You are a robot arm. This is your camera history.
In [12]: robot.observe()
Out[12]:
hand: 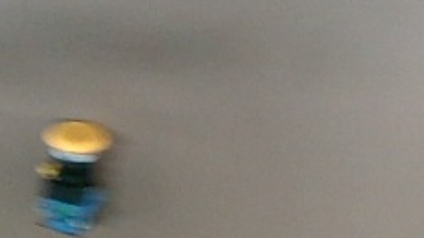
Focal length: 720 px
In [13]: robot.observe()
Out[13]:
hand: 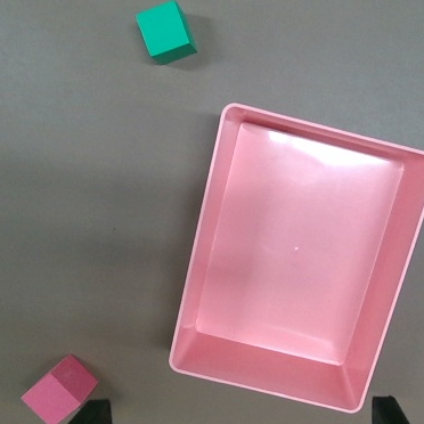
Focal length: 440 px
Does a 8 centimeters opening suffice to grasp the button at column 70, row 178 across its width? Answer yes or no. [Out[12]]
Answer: yes
